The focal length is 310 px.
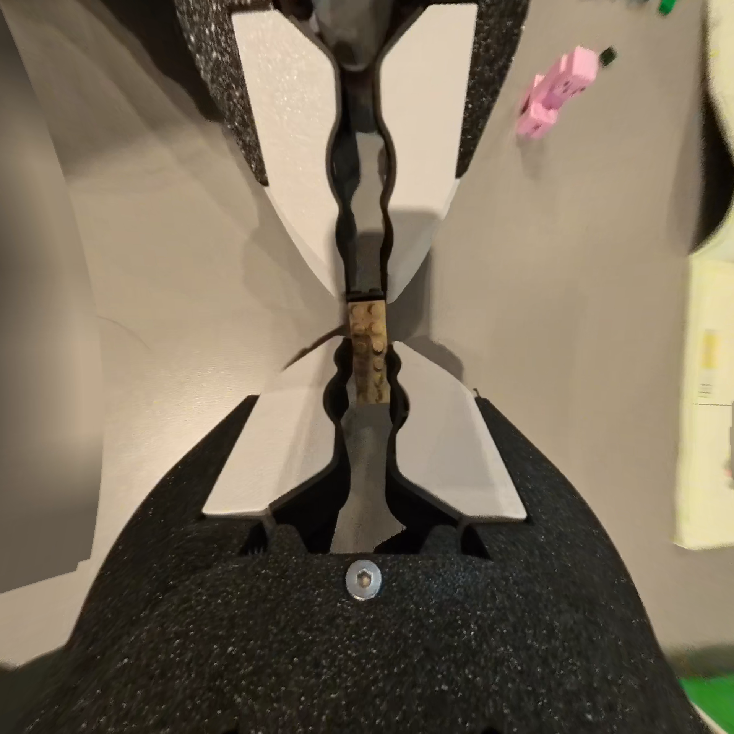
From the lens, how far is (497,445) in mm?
78

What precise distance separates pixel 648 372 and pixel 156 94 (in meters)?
0.324

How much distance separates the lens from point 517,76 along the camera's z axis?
0.605 ft

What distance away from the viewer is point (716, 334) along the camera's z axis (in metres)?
0.214

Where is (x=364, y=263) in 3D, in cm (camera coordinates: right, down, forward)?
(-0.2, -5.6, 16.7)

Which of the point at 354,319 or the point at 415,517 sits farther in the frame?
the point at 354,319

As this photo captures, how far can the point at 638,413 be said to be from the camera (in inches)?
8.09

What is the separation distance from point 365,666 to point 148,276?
17.0 cm

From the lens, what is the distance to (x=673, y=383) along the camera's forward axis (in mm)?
211

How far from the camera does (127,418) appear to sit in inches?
5.71

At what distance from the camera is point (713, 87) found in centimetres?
20.4

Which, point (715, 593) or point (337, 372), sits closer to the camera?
point (337, 372)

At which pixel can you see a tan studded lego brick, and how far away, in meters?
[368,349], 0.140 meters

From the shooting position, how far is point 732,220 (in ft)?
0.632

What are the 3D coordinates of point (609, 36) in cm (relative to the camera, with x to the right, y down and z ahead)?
(15.5, -21.1, 19.7)

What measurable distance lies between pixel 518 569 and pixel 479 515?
0.42 inches

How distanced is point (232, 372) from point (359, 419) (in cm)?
7.0

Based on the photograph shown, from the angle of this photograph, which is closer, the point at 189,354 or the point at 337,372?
the point at 337,372

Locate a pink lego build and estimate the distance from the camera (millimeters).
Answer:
(556, 95), 164 millimeters
